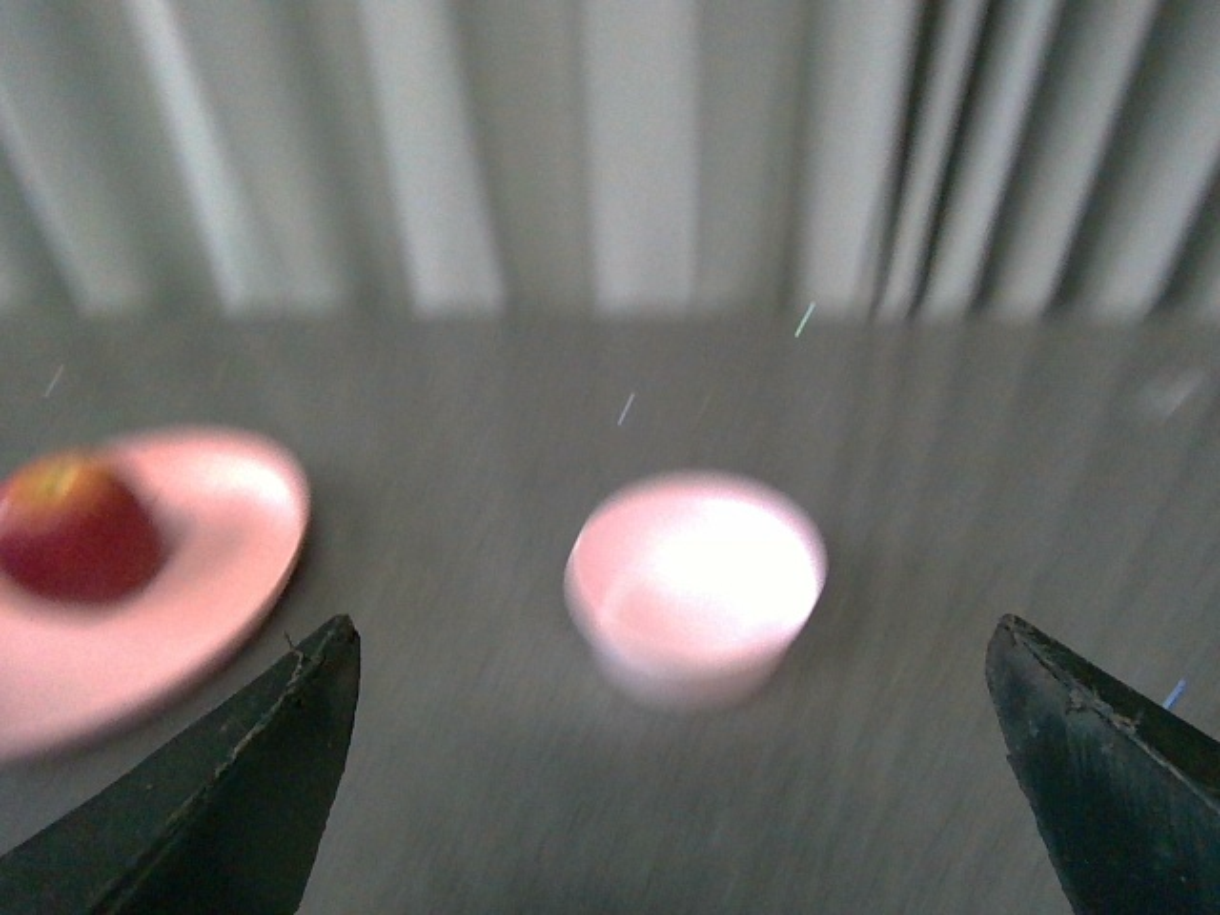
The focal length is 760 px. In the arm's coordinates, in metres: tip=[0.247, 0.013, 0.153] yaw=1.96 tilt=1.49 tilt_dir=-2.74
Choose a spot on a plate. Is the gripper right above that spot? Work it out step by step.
Plate: at (111, 658)
Spot straight below the gripper: below the image
Offset right in the image ~ -0.262 m
Offset up in the image ~ 0.176 m
Image right, in the arm's axes = (cos(yaw), sin(yaw)) = (cos(1.96), sin(1.96)) = (-0.379, 0.925)
Image up, in the arm's axes = (-sin(yaw), cos(yaw)) = (-0.925, -0.379)
Move = offset right * image right + offset up * image up = -0.262 * (-0.379, 0.925) + 0.176 * (-0.925, -0.379) = (-0.064, -0.309) m
Goal = tip + move = (0.247, 0.013) + (-0.064, -0.309) = (0.183, -0.296) m
Length of the move = sqrt((-0.064)**2 + (-0.309)**2) = 0.316 m
Lined up (within 0.02 m)? 0.316 >= 0.02, so no
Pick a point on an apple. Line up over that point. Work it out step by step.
Apple: at (79, 532)
Spot straight below the gripper: below the image
Offset right in the image ~ -0.289 m
Offset up in the image ~ 0.223 m
Image right, in the arm's axes = (cos(yaw), sin(yaw)) = (cos(1.96), sin(1.96)) = (-0.379, 0.925)
Image up, in the arm's axes = (-sin(yaw), cos(yaw)) = (-0.925, -0.379)
Move = offset right * image right + offset up * image up = -0.289 * (-0.379, 0.925) + 0.223 * (-0.925, -0.379) = (-0.097, -0.352) m
Goal = tip + move = (0.247, 0.013) + (-0.097, -0.352) = (0.150, -0.339) m
Length of the move = sqrt((-0.097)**2 + (-0.352)**2) = 0.365 m
Lined up to begin with (within 0.02 m)? 0.365 >= 0.02, so no
